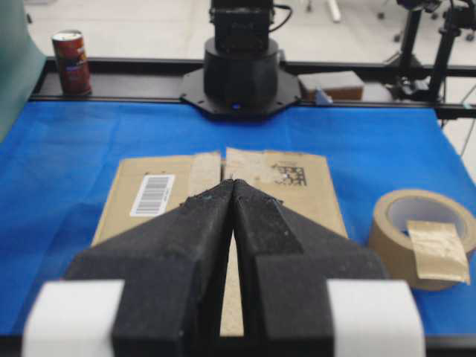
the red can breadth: 0.05 metres.
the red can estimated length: 0.10 metres.
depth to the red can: 0.75 metres.
